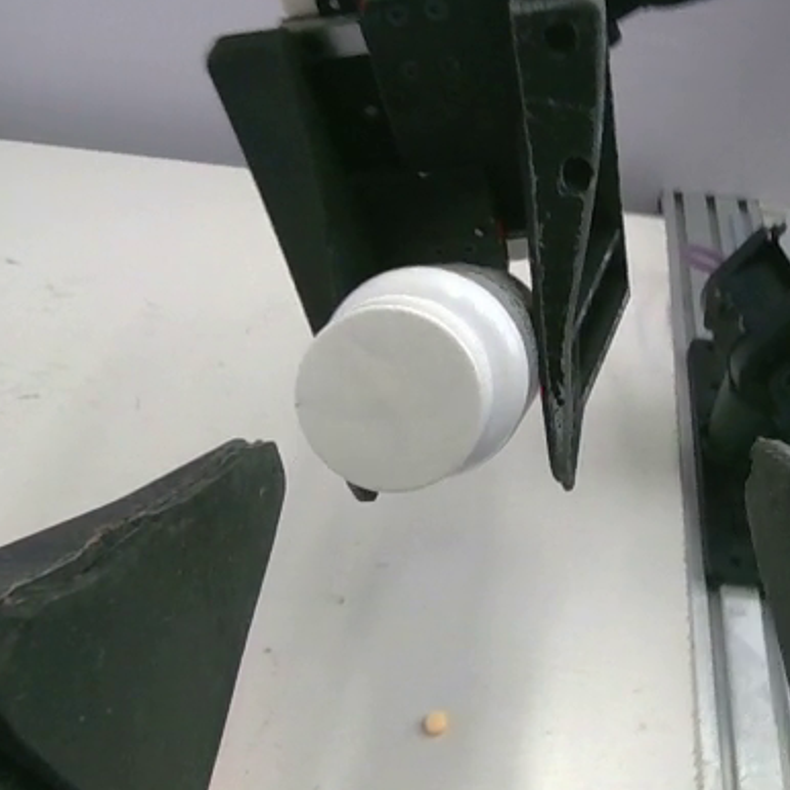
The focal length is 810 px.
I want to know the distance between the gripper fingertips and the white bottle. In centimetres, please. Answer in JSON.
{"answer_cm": 2.6}
